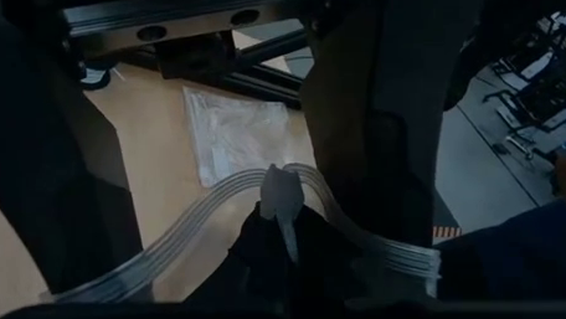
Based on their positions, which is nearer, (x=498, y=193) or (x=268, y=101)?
(x=268, y=101)

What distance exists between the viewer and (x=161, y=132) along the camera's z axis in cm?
46.1

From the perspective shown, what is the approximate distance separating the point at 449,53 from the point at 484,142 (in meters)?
4.307

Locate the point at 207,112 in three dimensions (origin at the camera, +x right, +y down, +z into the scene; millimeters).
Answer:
(-102, -64, 534)

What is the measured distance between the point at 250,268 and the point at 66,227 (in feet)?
0.102

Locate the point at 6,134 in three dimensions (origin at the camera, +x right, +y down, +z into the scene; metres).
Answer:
(-0.042, -0.004, 0.057)

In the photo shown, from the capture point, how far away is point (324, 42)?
91 mm

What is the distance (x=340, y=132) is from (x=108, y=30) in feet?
0.175

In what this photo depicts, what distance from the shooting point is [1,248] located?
28.4 cm

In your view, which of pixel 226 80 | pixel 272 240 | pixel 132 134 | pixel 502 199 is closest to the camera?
pixel 272 240

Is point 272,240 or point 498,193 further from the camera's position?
point 498,193

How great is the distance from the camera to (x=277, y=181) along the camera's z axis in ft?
0.350

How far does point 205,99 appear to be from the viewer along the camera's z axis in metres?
0.550

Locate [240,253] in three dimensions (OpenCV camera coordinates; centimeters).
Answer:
(-0.8, 1.7, 7.4)

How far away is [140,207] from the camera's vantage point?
14.94 inches

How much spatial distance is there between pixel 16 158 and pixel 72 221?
0.044ft

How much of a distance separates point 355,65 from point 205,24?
3.5 cm

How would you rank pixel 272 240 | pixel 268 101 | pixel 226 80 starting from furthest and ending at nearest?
pixel 268 101
pixel 226 80
pixel 272 240

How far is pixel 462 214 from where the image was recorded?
263.2 cm

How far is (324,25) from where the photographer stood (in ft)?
0.297

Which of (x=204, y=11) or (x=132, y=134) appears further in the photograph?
(x=132, y=134)

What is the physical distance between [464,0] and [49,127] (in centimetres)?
7.5

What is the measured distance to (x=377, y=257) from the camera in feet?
0.246
